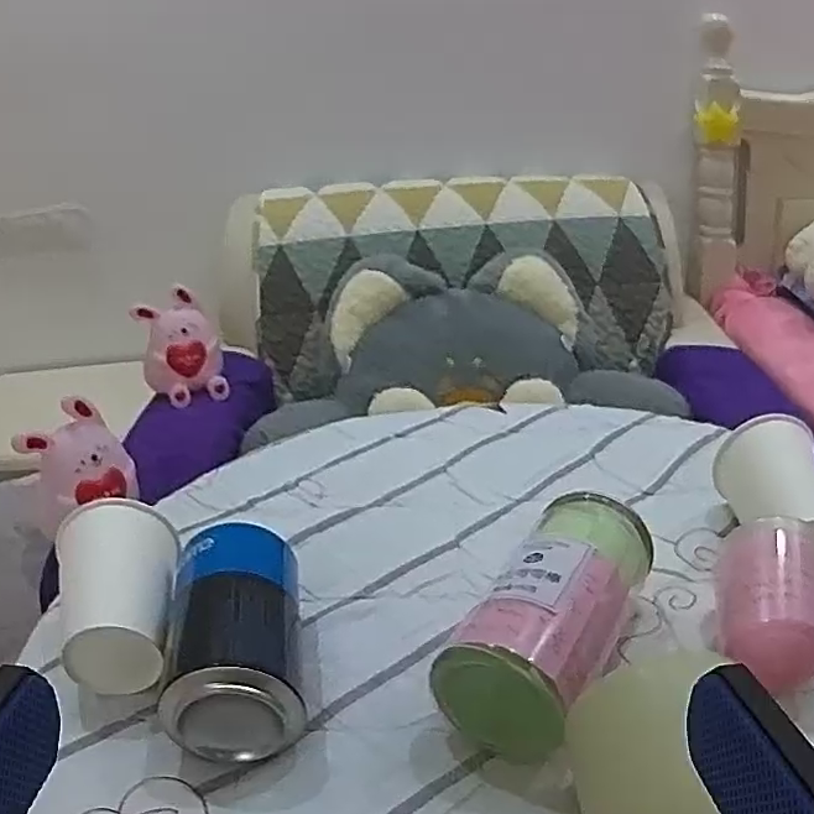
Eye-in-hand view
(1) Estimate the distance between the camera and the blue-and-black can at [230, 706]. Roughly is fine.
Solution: 309 mm
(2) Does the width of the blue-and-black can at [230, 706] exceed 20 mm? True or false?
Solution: true
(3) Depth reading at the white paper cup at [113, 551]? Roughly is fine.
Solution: 383 mm
